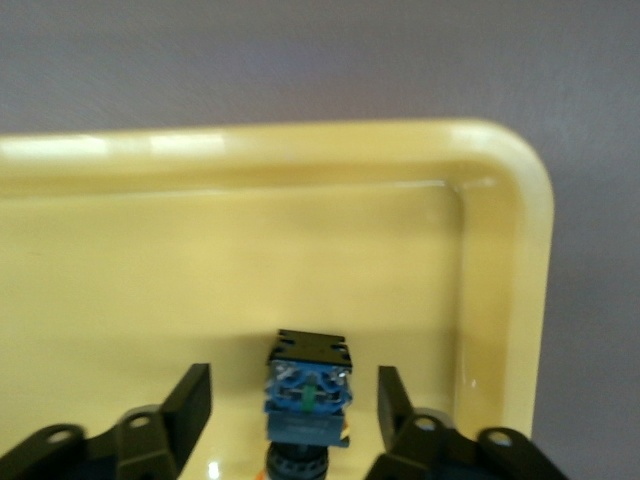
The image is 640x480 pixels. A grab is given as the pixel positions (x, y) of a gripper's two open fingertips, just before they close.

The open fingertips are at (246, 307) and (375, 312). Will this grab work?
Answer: No

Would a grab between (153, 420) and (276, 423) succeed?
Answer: No

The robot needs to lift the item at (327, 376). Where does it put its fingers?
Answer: [[246, 373], [370, 376]]

